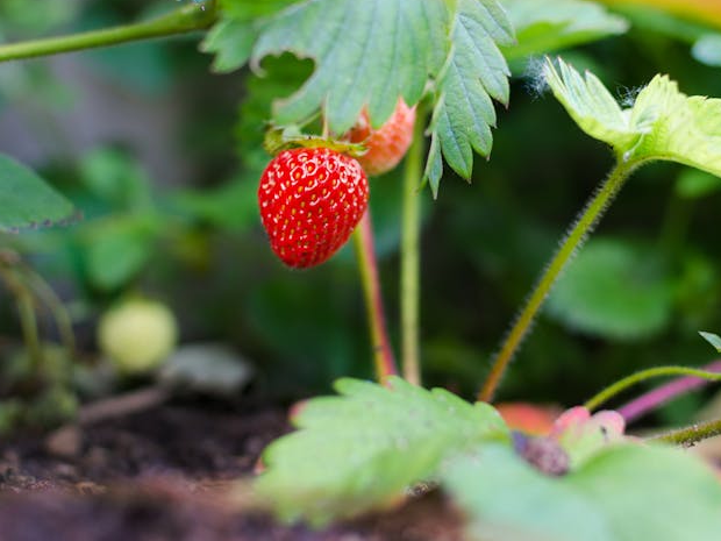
How far from the camera would you say the green unripe berry is in centimeters?
40.1
Which is nearer in depth, the plant stem at (412, 256) or the ripe red strawberry at (311, 204)?
ripe red strawberry
Farther one, the green leaf at (368, 447) or the surface at (147, 70)?
surface at (147, 70)
How far does the camera sit from the surface at (251, 388) in centimeters?
41.8
Is the surface at (619, 247) out past 70 cm from the camera? Return a boolean.
false
